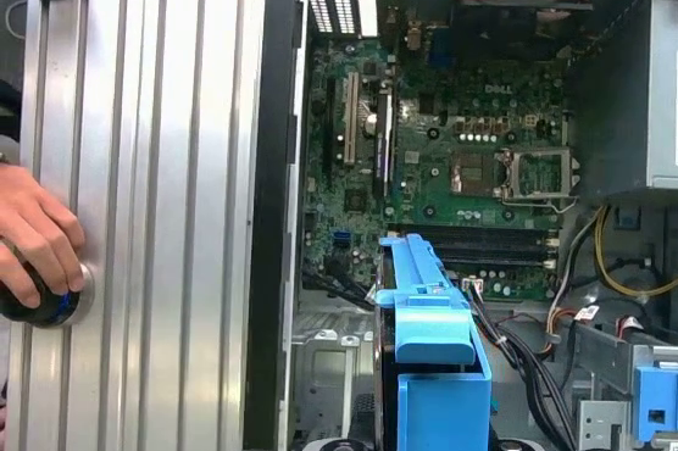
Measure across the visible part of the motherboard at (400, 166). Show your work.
True size ≈ 24.6 cm
Opposite edges: (308, 157), (571, 183)
Size in pixels = sqrt((571 - 308)^2 + (183 - 157)^2) = 264 px
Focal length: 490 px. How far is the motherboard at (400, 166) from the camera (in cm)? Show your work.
Depth = focal length * true size / size in pixels = 490 * 24.6 / 264 = 45.7 cm
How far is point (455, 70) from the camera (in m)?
0.467
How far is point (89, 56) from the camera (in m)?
0.488
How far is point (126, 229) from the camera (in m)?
0.482
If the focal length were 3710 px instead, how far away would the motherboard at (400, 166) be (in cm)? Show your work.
Depth = focal length * true size / size in pixels = 3710 * 24.6 / 264 = 345.7 cm
